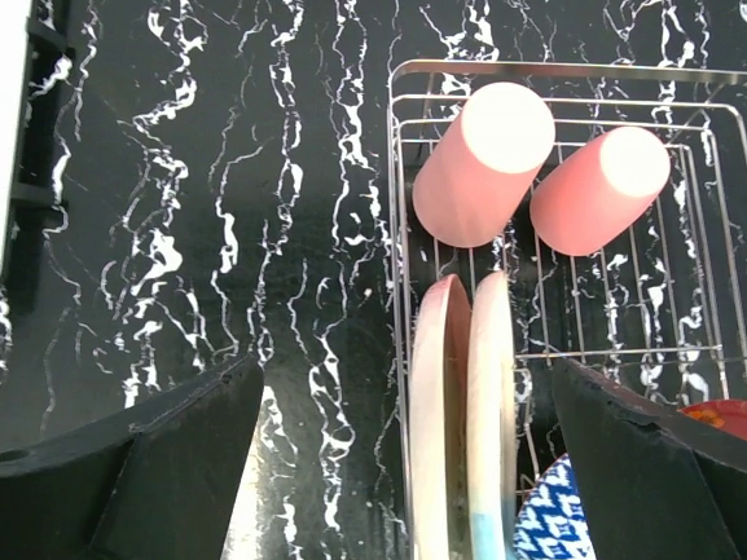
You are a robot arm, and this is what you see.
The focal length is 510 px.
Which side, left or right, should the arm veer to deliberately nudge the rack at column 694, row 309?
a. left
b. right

b. right

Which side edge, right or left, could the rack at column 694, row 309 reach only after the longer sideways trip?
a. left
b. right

a. left

